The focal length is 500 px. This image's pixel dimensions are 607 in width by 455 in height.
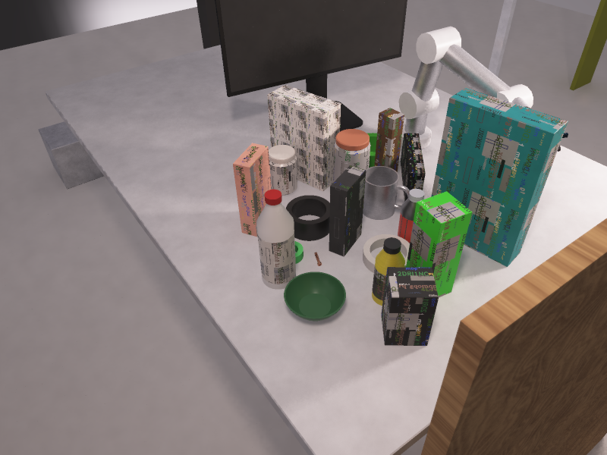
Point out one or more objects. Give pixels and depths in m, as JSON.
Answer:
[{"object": "box", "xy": [252, 185], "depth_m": 1.007}, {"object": "bottle", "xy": [276, 242], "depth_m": 0.896}]

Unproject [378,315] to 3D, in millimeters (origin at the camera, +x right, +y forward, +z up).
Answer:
(139, 923, -164)

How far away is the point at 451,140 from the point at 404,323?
0.369 m

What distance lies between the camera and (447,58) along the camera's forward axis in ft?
3.806

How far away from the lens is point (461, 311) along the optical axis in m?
0.928

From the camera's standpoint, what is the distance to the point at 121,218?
2.584m

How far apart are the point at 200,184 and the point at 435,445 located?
971 mm

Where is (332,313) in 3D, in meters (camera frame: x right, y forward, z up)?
(0.052, 0.883, -0.153)

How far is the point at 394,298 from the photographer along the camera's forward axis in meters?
0.791

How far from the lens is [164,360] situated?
1923mm

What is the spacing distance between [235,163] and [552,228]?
706 mm

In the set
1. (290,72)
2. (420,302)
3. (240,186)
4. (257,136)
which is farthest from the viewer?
(257,136)

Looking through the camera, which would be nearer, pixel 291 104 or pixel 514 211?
pixel 514 211

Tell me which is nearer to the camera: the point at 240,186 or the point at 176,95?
the point at 240,186

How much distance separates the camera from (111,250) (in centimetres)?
240.1

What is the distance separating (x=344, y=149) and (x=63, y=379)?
1.455m

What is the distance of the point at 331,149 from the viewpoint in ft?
3.839

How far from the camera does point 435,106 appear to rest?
129.9 cm
